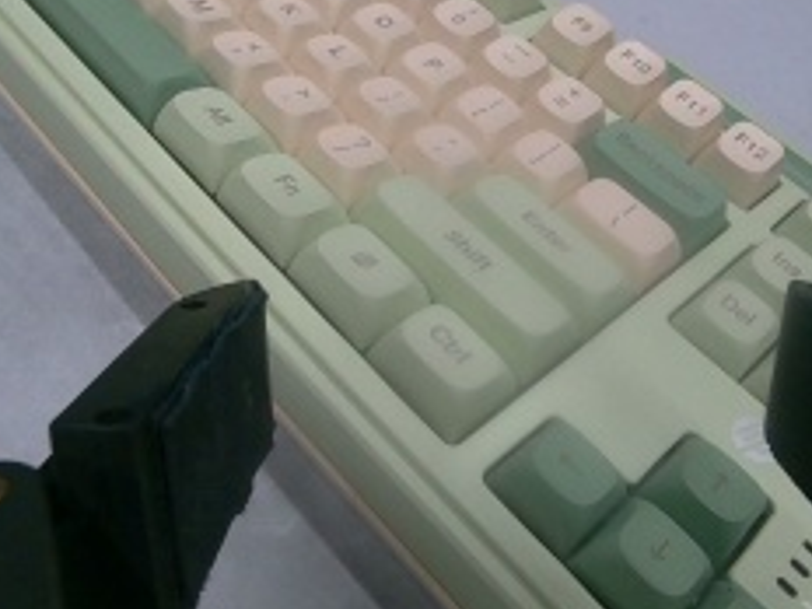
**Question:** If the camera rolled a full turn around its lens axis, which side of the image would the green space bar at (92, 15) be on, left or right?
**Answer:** left

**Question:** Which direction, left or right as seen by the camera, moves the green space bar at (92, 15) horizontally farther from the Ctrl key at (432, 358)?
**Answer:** left

